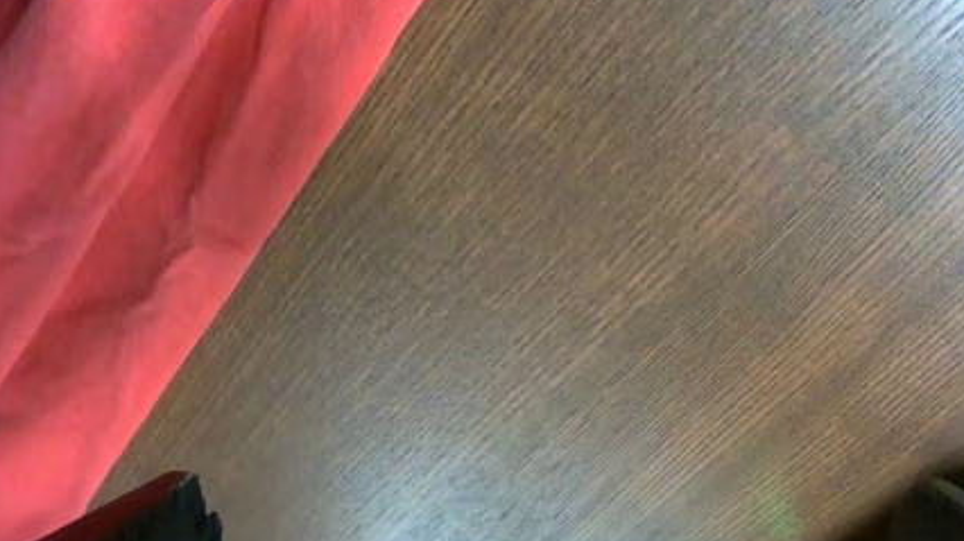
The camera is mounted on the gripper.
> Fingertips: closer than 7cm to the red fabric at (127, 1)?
Nope
